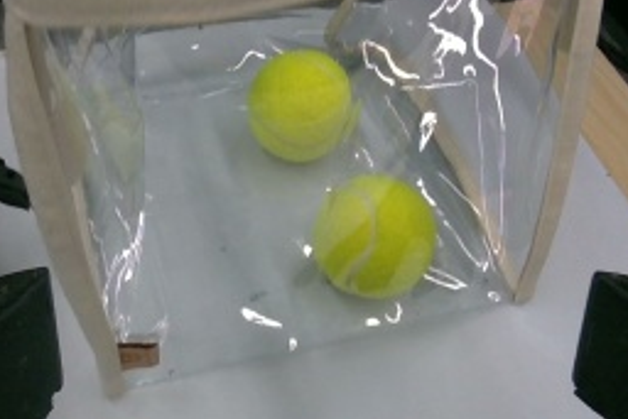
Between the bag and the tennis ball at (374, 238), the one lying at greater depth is the bag.
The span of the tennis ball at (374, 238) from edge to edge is 6.5 centimeters.
